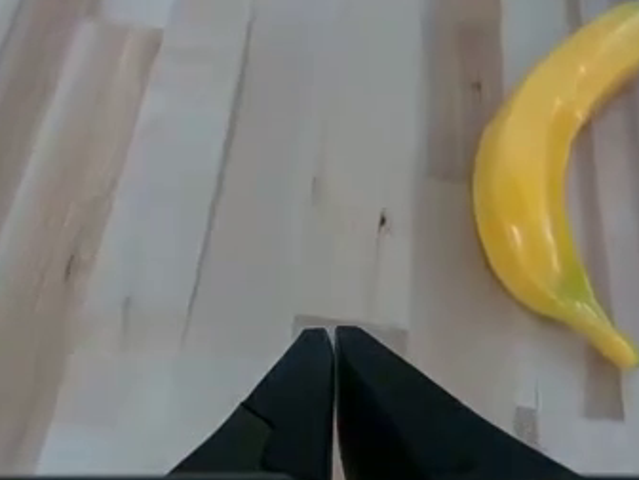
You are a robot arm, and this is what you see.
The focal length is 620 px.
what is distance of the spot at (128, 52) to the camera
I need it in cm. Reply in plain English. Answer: I'd say 30.7cm.
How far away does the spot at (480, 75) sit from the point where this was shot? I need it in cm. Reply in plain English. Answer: Estimated at 32.2cm.
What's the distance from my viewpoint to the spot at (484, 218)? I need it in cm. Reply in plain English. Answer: Roughly 26.0cm.
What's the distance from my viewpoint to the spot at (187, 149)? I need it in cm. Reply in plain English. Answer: Looks like 28.4cm.
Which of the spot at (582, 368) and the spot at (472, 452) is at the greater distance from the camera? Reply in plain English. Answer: Probably the spot at (582, 368).
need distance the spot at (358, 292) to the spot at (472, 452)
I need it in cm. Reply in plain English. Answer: Somewhere around 19.7cm.
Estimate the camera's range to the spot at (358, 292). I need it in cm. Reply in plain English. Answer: Maybe 26.1cm.
